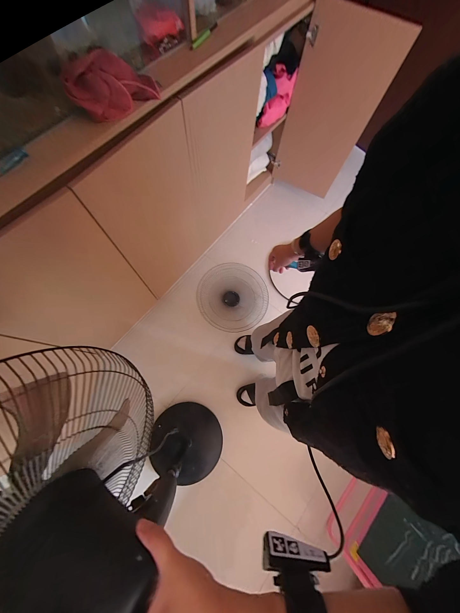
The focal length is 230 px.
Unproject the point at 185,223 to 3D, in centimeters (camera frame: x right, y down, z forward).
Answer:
(-30.2, -56.8, 153.6)

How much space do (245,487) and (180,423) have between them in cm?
43.1

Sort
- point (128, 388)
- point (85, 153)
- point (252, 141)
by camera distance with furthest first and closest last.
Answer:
point (252, 141)
point (85, 153)
point (128, 388)

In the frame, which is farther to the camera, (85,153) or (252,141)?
(252,141)

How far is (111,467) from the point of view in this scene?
332mm

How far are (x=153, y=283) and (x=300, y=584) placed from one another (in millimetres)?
1702

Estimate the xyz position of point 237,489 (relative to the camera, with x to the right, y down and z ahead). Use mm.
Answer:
(34, 869, 1070)

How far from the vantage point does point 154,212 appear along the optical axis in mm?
1267

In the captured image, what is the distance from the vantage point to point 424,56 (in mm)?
885

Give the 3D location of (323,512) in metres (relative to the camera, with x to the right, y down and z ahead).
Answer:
(0.436, 0.964, 1.057)

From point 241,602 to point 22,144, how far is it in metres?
0.869

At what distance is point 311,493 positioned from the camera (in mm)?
1096

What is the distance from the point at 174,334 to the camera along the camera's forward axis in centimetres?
129.9

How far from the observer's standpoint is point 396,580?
72.7cm

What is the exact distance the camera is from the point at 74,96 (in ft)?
1.596

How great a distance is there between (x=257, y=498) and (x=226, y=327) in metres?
0.831

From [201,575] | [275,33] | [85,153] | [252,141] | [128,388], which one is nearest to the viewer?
[201,575]

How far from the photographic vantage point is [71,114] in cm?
52.1

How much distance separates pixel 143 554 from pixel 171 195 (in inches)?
52.55

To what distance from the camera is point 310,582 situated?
0.748ft

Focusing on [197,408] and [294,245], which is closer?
[294,245]

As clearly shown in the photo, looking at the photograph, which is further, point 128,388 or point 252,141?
point 252,141

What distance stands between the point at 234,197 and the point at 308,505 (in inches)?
73.07
